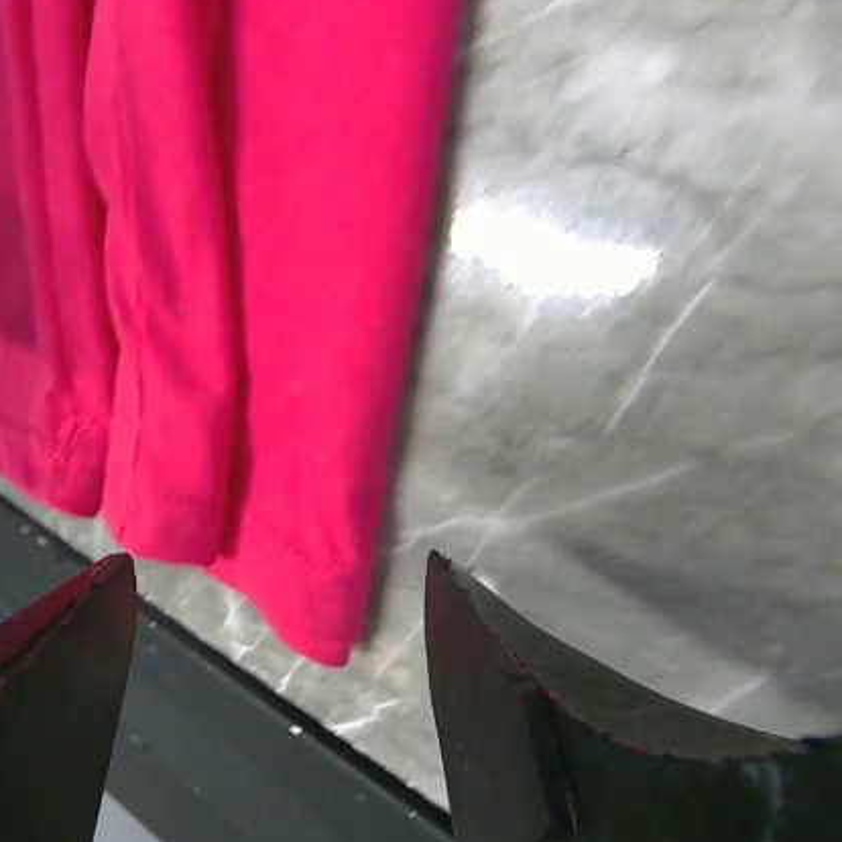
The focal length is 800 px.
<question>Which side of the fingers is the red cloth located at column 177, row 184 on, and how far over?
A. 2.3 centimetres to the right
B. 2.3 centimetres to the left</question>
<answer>B</answer>
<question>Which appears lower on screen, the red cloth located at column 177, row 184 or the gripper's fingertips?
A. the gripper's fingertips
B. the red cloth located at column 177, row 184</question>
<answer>A</answer>
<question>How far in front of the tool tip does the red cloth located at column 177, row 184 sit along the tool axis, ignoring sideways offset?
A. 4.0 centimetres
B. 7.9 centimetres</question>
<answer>B</answer>
